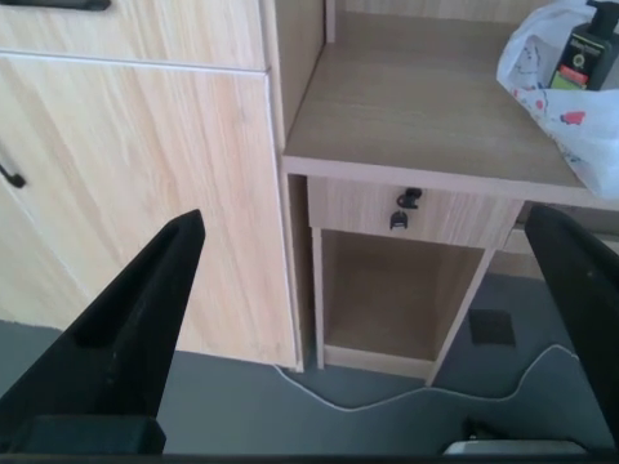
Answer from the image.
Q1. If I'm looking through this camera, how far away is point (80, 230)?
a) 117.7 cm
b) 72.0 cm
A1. b

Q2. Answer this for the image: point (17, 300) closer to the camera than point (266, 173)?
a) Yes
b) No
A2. b

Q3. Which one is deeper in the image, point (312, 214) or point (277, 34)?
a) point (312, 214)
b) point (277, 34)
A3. a

